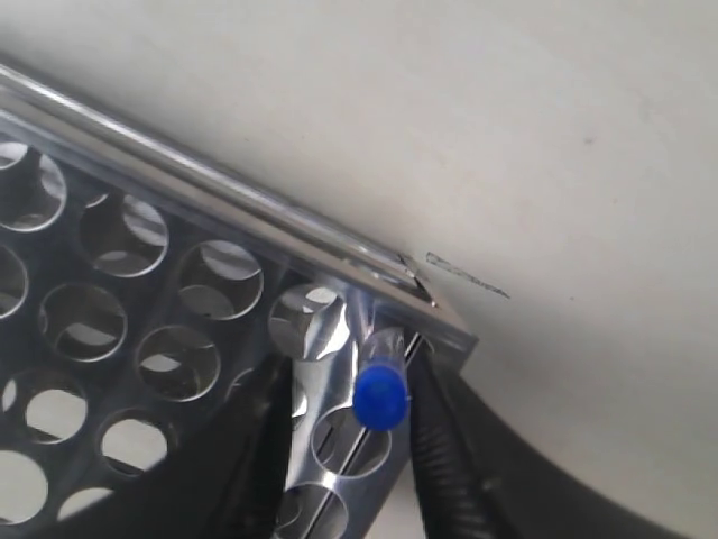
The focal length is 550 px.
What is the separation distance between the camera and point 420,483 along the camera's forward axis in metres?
0.11

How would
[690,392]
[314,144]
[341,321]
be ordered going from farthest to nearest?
[690,392] > [314,144] > [341,321]

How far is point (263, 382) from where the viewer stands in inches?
3.94

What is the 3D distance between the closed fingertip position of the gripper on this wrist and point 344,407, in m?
0.04

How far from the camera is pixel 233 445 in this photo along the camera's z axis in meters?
0.08

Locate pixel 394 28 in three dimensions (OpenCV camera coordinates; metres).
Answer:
(0.014, -0.086, 0.220)

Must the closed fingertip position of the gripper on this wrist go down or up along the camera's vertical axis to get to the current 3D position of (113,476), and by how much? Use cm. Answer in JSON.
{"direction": "down", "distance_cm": 3.2}

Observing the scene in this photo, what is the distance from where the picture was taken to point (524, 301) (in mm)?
246

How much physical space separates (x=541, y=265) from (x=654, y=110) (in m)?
0.08

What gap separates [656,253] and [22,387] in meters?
0.24

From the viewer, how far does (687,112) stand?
0.773 ft

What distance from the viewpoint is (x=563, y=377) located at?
10.00 inches

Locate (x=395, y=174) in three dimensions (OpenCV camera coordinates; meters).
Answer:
(0.016, -0.030, 0.231)

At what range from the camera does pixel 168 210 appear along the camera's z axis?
0.14m

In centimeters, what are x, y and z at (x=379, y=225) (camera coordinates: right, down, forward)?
(0.9, -0.9, 23.4)

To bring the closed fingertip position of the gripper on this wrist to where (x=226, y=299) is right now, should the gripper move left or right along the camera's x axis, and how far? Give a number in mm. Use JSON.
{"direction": "left", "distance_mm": 35}

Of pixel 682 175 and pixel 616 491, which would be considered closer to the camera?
pixel 682 175

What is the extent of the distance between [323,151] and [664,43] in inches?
5.79

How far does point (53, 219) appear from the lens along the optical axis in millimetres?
139

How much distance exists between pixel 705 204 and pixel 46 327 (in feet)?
0.84

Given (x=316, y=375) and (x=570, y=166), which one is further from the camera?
(x=570, y=166)

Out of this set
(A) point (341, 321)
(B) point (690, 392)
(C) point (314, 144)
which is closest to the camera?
(A) point (341, 321)

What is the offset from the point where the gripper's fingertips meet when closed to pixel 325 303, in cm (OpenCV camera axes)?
(-0.8, -1.6, 2.8)

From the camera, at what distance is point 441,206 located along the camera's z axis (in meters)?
0.23

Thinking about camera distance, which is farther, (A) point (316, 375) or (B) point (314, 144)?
(B) point (314, 144)

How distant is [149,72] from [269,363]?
0.15 metres

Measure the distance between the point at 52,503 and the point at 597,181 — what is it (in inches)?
8.96
